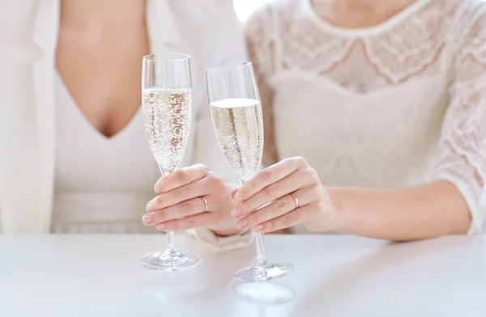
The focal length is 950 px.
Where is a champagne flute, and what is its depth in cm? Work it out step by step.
Location: (241, 141)
Endpoints: (228, 65), (264, 279)
Size in pixels = √((264 − 228)² + (279 − 65)²) = 217 px
Real size ≈ 22.0 cm
Depth = focal length × real size ÷ size in pixels = 950 × 22.0 ÷ 217 = 96.3 cm
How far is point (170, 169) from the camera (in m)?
1.050
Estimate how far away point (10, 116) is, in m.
1.298
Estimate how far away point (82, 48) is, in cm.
136.9
